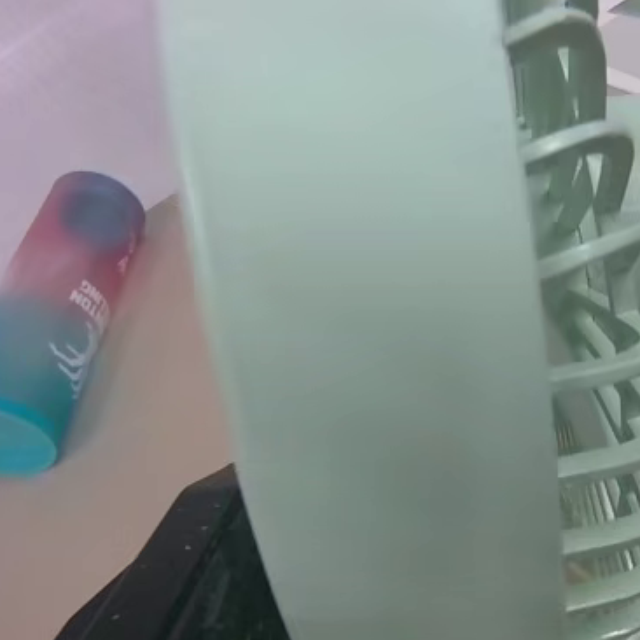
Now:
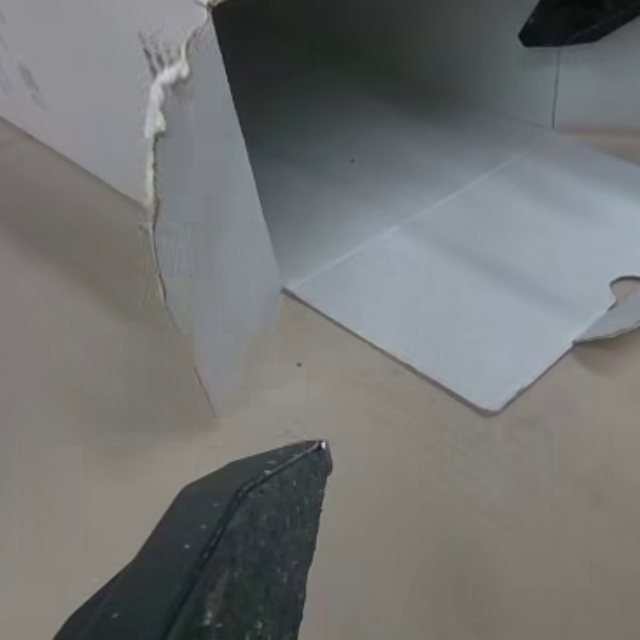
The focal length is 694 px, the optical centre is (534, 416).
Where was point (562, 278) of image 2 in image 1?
out of view
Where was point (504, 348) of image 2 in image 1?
out of view
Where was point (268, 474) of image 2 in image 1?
on the gripper
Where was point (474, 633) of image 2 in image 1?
out of view
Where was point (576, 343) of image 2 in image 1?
out of view
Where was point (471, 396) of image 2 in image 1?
out of view
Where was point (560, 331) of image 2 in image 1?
out of view
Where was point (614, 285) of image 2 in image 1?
out of view
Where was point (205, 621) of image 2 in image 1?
on the gripper
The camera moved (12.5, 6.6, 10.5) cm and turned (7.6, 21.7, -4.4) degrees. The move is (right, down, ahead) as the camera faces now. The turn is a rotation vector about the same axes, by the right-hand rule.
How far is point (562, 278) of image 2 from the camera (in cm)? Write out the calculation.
Same point in image 1: out of view, so can't triangulate
Depth ≈ 23.6 cm
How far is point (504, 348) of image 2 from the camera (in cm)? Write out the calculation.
Same point in image 1: out of view, so can't triangulate
Depth ≈ 20.9 cm
